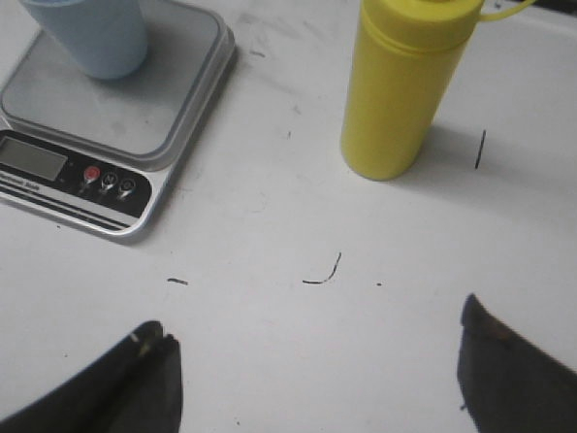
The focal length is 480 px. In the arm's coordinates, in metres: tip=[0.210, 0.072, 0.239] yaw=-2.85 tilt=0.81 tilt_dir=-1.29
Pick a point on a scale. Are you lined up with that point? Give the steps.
Scale: at (93, 148)
Where the gripper would land if it went straight down: (318, 417)
Offset right in the picture ≈ -0.159 m
Offset up in the picture ≈ 0.182 m
Picture right, in the arm's axes = (cos(yaw), sin(yaw)) = (cos(-2.85), sin(-2.85)) = (-0.958, -0.287)
Picture up, in the arm's axes = (-sin(yaw), cos(yaw)) = (0.287, -0.958)
Move = offset right × picture right + offset up × picture up = -0.159 × (-0.958, -0.287) + 0.182 × (0.287, -0.958) = (0.205, -0.129) m
New position = tip + move = (0.210, 0.072) + (0.205, -0.129) = (0.415, -0.057) m
Distance to move = √(0.205² + (-0.129)²) = 0.242 m
Lined up (within 0.02 m)? 0.242 ≥ 0.02, so no
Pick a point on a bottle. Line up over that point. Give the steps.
Bottle: at (410, 41)
Where the gripper would land if it went straight down: (318, 417)
Offset right in the picture ≈ 0.051 m
Offset up in the picture ≈ 0.165 m
Picture right, in the arm's axes = (cos(yaw), sin(yaw)) = (cos(-2.85), sin(-2.85)) = (-0.958, -0.287)
Picture up, in the arm's axes = (-sin(yaw), cos(yaw)) = (0.287, -0.958)
Move = offset right × picture right + offset up × picture up = 0.051 × (-0.958, -0.287) + 0.165 × (0.287, -0.958) = (-0.002, -0.173) m
New position = tip + move = (0.210, 0.072) + (-0.002, -0.173) = (0.208, -0.101) m
Distance to move = √((-0.002)² + (-0.173)²) = 0.173 m
Lined up before the move (within 0.02 m)? 0.173 ≥ 0.02, so no
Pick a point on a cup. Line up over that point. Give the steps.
Cup: at (102, 33)
Where the gripper would land if it went straight down: (318, 417)
Offset right in the picture ≈ -0.136 m
Offset up in the picture ≈ 0.228 m
Picture right, in the arm's axes = (cos(yaw), sin(yaw)) = (cos(-2.85), sin(-2.85)) = (-0.958, -0.287)
Picture up, in the arm's axes = (-sin(yaw), cos(yaw)) = (0.287, -0.958)
Move = offset right × picture right + offset up × picture up = -0.136 × (-0.958, -0.287) + 0.228 × (0.287, -0.958) = (0.196, -0.179) m
New position = tip + move = (0.210, 0.072) + (0.196, -0.179) = (0.406, -0.107) m
Distance to move = √(0.196² + (-0.179)²) = 0.265 m
Lined up before the move (within 0.02 m)? 0.265 ≥ 0.02, so no
